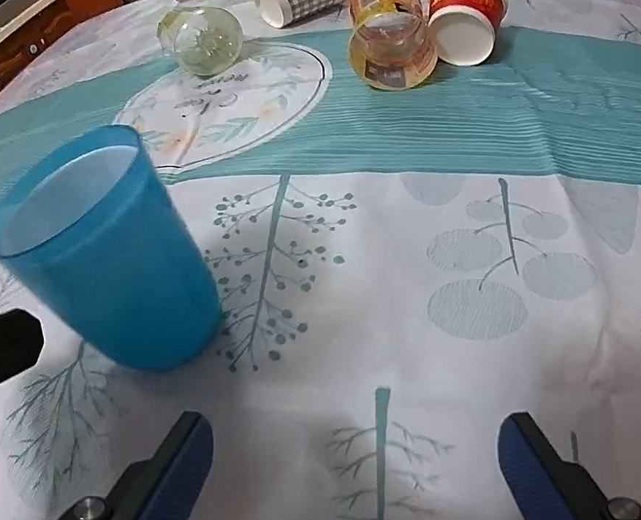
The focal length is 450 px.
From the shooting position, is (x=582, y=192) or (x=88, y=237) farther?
(x=582, y=192)

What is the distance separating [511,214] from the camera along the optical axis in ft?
0.725

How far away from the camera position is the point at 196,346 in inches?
7.69

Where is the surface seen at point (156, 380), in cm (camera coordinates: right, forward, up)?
(-7.9, 19.8, -5.6)

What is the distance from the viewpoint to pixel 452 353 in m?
0.179

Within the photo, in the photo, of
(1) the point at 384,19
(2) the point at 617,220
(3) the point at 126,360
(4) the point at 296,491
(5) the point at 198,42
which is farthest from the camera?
(5) the point at 198,42

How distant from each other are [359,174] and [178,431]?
0.192 m

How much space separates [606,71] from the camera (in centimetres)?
30.1

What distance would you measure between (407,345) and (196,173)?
0.613ft

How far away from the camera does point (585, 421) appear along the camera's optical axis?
14.7 centimetres

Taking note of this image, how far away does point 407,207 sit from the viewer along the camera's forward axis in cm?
23.6

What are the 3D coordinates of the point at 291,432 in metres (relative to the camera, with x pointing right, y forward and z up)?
(-0.013, 0.171, -0.069)

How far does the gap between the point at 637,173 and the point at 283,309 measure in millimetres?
228

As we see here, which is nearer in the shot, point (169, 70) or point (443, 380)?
point (443, 380)

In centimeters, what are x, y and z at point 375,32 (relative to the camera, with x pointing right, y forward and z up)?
(3.5, 28.4, 16.1)

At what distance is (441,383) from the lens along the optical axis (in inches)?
6.78

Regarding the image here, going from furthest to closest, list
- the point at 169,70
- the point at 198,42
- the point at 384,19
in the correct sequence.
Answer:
the point at 169,70, the point at 198,42, the point at 384,19

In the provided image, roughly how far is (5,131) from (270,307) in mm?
513

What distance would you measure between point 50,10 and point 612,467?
84.17 inches

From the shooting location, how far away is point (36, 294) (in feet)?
0.462

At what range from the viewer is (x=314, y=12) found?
0.439 m

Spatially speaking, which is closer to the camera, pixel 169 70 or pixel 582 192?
pixel 582 192

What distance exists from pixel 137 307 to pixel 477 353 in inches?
5.45
